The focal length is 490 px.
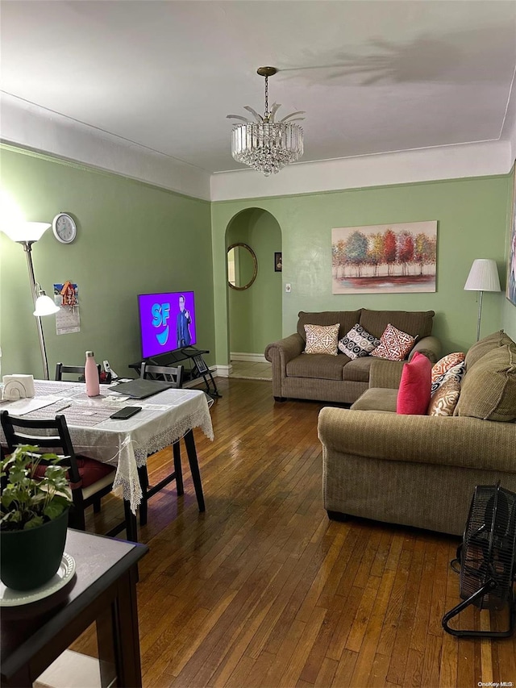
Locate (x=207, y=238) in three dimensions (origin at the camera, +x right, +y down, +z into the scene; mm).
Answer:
(-674, -1413, 6520)

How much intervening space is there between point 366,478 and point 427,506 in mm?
344

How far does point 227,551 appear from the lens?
8.63 ft

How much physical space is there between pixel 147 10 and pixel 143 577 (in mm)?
2806

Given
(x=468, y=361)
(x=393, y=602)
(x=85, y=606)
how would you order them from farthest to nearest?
(x=468, y=361) → (x=393, y=602) → (x=85, y=606)

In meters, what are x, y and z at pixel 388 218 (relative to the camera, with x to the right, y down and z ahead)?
(1.53, -1.48, 5.72)

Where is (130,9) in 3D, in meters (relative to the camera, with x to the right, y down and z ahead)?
(-0.63, -1.64, 2.39)

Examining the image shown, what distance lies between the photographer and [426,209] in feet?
18.2

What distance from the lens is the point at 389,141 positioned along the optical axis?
5.02 meters

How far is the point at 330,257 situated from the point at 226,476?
3406 millimetres

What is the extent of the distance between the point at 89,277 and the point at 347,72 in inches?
109

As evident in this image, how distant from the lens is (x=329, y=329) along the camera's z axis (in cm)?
569

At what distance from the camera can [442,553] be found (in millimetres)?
2545

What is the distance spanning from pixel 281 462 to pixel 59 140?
3.22 meters

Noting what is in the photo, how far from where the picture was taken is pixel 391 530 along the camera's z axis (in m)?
2.79

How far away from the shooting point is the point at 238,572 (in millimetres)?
2439

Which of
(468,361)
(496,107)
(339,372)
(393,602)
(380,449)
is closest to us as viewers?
(393,602)

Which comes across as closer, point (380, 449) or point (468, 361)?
point (380, 449)

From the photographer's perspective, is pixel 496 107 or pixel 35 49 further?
pixel 496 107

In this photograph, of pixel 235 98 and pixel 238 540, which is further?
pixel 235 98

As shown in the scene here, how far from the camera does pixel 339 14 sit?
8.21ft

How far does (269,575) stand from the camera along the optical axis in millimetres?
2402

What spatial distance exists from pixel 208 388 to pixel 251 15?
397cm
